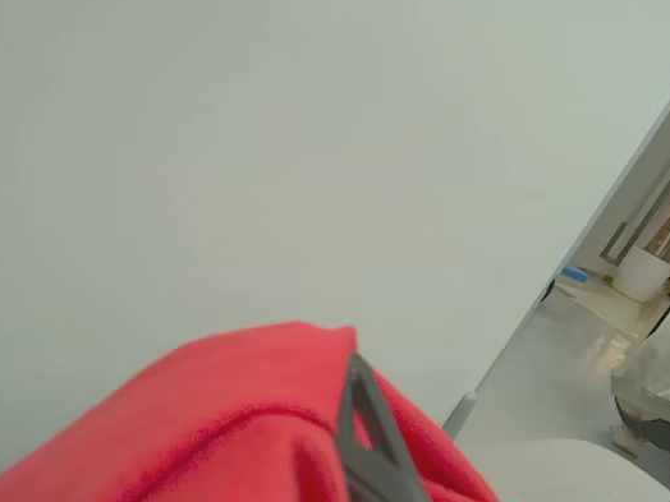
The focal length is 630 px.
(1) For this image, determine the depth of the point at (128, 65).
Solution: 48.7 centimeters
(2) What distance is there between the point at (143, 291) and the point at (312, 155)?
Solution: 21.5 centimeters
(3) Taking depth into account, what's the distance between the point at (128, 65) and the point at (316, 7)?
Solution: 17.3 centimeters
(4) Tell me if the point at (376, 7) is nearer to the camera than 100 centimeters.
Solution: Yep
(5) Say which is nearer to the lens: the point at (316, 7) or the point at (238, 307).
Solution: The point at (316, 7)
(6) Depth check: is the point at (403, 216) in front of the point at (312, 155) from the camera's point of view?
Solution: Nope
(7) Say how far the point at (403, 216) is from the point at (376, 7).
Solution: 25.4 centimeters
